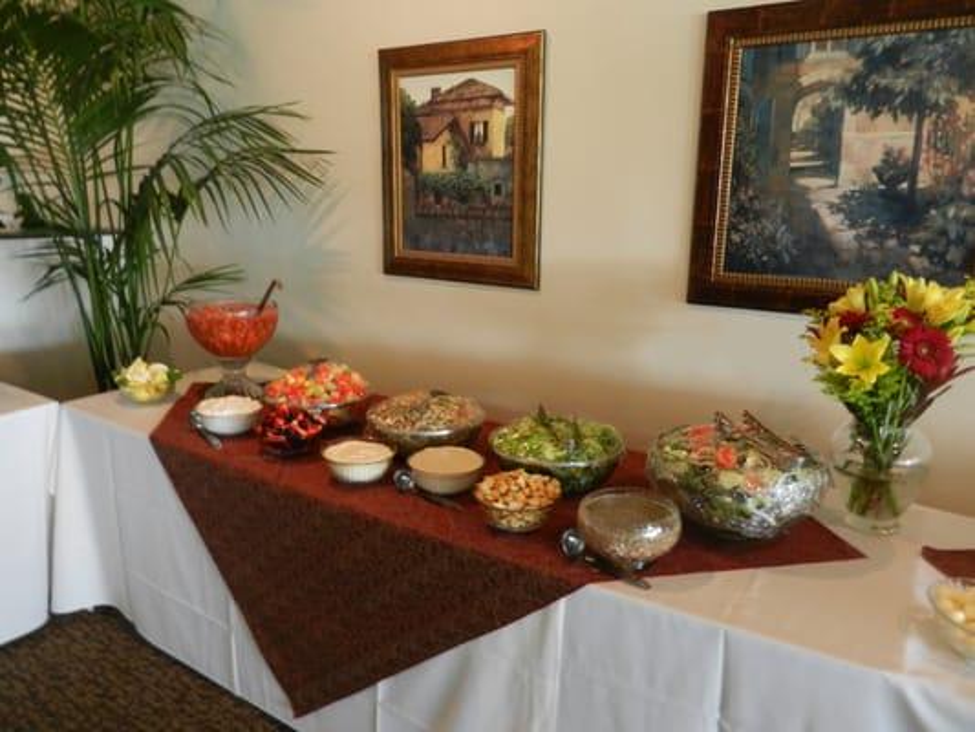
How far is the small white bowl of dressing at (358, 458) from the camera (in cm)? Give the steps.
Opposite edges: (321, 452), (394, 458)
True size parallel to the image plane ≈ 14.6 cm
Size in the image = √((394 − 321)² + (458 − 452)²) = 73 px
Focal length ≈ 720 px
Depth = focal length × true size ÷ size in the image = 720 × 14.6 ÷ 73 = 144.0 cm
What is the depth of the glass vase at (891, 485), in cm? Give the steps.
Opposite edges: (850, 423), (850, 525)
True size parallel to the image plane ≈ 17.5 cm
Size in the image = 525 − 423 = 102 px
Depth = focal length × true size ÷ size in the image = 720 × 17.5 ÷ 102 = 123.5 cm
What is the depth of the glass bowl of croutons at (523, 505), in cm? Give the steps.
Opposite edges: (473, 496), (561, 496)
True size parallel to the image plane ≈ 15.2 cm
Size in the image = 561 − 473 = 88 px
Depth = focal length × true size ÷ size in the image = 720 × 15.2 ÷ 88 = 124.4 cm
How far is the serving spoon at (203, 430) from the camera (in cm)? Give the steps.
Opposite edges: (190, 413), (221, 448)
True size parallel to the image plane ≈ 11.0 cm
Size in the image = √((221 − 190)² + (448 − 413)²) = 47 px
Depth = focal length × true size ÷ size in the image = 720 × 11.0 ÷ 47 = 168.5 cm
